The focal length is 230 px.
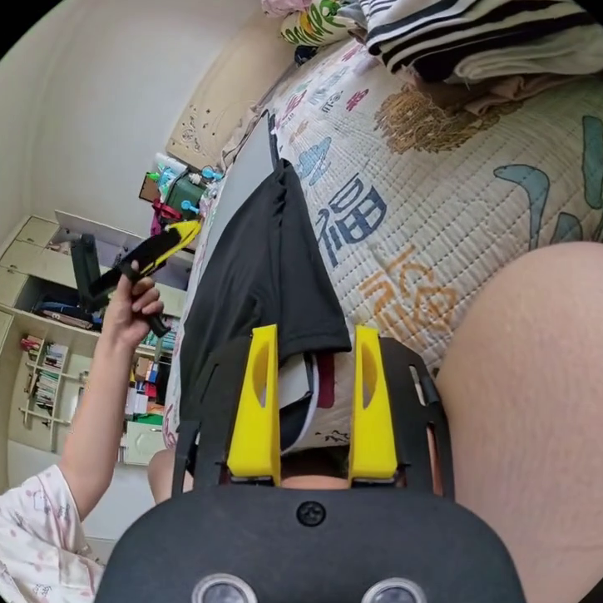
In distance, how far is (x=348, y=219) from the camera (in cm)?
24.4

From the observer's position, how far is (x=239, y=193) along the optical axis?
732 mm

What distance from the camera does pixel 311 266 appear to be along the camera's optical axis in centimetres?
25.8

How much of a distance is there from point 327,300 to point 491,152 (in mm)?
196

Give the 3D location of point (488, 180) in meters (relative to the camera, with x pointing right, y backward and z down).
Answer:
(0.134, -0.129, -0.095)

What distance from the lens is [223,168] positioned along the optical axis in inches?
74.92

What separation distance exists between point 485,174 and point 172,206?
284.7 cm

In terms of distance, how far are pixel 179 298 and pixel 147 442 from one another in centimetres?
195.3

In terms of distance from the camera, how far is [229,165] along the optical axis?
1855 millimetres

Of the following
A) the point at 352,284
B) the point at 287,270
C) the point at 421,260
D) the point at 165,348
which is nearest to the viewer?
the point at 421,260

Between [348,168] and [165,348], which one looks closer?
[348,168]

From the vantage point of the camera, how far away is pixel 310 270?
0.26m

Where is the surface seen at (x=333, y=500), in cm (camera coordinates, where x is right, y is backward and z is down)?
(0.7, -4.2, 4.5)

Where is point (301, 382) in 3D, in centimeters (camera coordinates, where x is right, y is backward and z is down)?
(0.0, -19.7, 7.0)

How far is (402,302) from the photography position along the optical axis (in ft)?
0.58

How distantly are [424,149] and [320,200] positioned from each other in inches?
5.96

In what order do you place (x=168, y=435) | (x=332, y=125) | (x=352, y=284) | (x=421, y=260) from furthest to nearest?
(x=168, y=435) → (x=332, y=125) → (x=352, y=284) → (x=421, y=260)

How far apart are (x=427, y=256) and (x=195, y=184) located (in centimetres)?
276.9

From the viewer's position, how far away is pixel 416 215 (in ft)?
0.58

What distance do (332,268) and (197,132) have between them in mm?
2715

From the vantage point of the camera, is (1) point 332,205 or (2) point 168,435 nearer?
(1) point 332,205

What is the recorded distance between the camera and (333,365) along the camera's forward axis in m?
0.22

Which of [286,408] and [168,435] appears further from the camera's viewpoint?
[168,435]
